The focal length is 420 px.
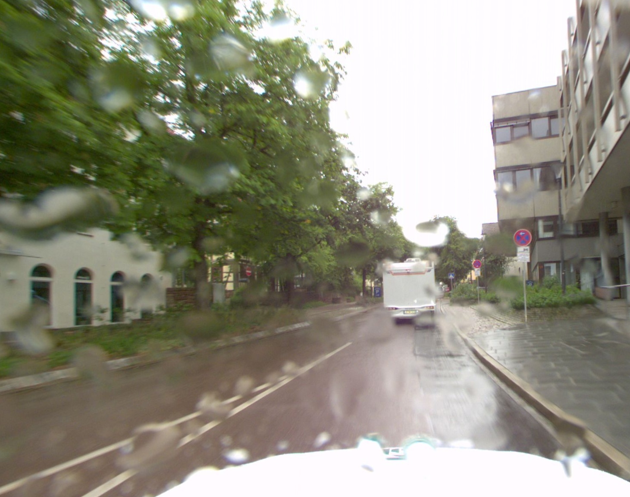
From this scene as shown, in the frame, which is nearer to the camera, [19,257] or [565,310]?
[565,310]

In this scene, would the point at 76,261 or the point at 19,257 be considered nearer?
the point at 19,257

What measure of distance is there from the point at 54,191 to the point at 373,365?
775 cm

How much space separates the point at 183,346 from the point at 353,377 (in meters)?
6.35

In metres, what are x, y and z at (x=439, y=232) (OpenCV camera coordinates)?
(18.26, -2.35, 58.67)

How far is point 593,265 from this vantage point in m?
24.2

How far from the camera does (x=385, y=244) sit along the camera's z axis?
42.7m

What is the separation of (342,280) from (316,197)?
3707 centimetres

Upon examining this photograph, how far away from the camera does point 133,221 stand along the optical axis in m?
10.6

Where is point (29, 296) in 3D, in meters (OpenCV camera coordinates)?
(-10.11, 1.87, 17.52)

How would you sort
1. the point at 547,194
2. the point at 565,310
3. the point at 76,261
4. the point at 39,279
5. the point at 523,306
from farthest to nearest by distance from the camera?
the point at 547,194
the point at 76,261
the point at 39,279
the point at 523,306
the point at 565,310

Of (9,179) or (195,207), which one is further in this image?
(195,207)

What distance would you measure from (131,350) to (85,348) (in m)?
0.92

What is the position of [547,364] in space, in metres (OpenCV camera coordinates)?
(3.99, 1.93, 6.40)

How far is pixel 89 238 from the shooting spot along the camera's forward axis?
2009 centimetres

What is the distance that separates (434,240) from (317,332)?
48882 mm

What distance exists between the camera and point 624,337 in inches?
306

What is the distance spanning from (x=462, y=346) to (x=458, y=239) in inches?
2048

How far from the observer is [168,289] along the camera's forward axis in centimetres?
2370

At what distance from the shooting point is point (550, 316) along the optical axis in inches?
505

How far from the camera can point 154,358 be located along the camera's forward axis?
10.7 meters

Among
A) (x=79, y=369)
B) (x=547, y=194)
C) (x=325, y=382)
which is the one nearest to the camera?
(x=325, y=382)

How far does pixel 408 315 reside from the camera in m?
16.7
